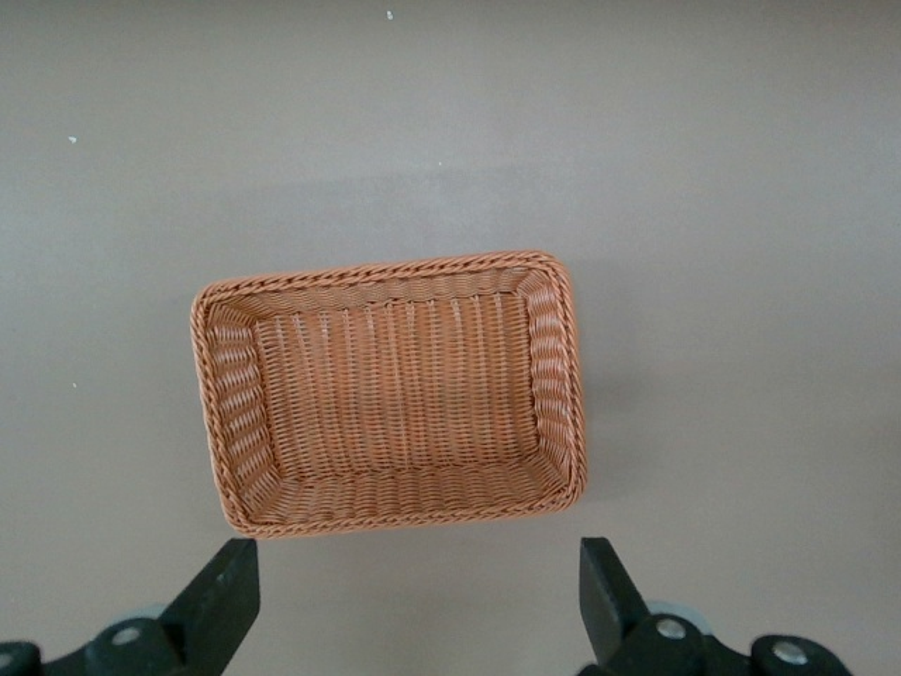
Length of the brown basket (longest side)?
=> 34.3 cm.
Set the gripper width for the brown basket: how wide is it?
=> 24.0 cm.
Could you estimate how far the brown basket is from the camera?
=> 55.3 cm.
